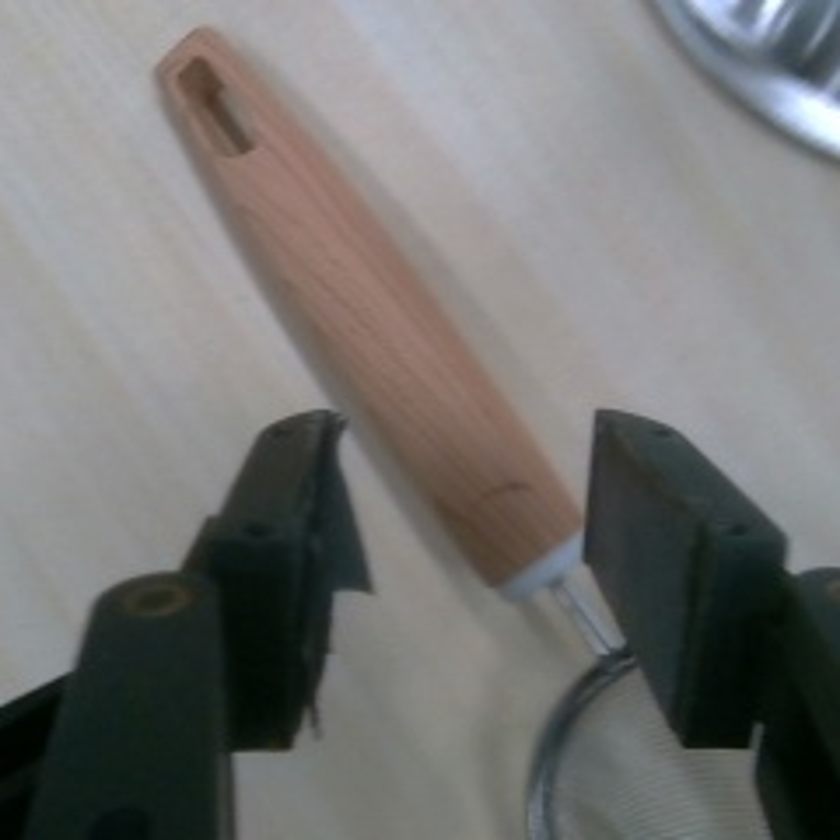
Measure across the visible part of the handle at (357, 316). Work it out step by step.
True span ≈ 2.5 cm
Edges: (315, 348), (416, 272)
Apparent span = sqrt((416 - 315)^2 + (348 - 272)^2) = 126 px
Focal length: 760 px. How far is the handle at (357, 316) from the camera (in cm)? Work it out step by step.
Depth = focal length * true span / apparent span = 760 * 2.5 / 126 = 15.1 cm
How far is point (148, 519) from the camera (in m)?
0.16
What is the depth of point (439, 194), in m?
0.16
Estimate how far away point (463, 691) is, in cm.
16.0
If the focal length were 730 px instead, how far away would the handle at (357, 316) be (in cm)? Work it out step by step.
Depth = focal length * true span / apparent span = 730 * 2.5 / 126 = 14.5 cm
